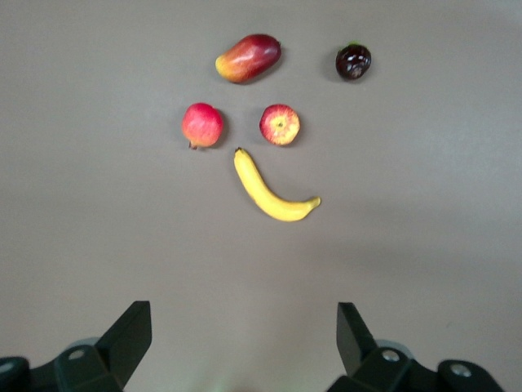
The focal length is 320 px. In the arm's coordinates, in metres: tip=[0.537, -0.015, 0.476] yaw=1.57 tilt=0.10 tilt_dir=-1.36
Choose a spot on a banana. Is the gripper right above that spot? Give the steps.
Banana: at (283, 210)
Where the gripper would land: (280, 206)
Gap right in the picture ≈ 0.006 m
Gap up in the picture ≈ -0.007 m
Picture right, in the arm's axes = (cos(yaw), sin(yaw)) = (cos(1.57), sin(1.57)) = (0.001, 1.000)
Picture up, in the arm's axes = (-sin(yaw), cos(yaw)) = (-1.000, 0.001)
Move = gap right × picture right + gap up × picture up = 0.006 × (0.001, 1.000) + (-0.007) × (-1.000, 0.001) = (0.007, 0.006) m
Goal = tip + move = (0.537, -0.015) + (0.007, 0.006) = (0.544, -0.009) m
Length of the move = √(0.007² + 0.006²) = 0.009 m
Lined up (within 0.02 m)? 0.009 < 0.02, so yes
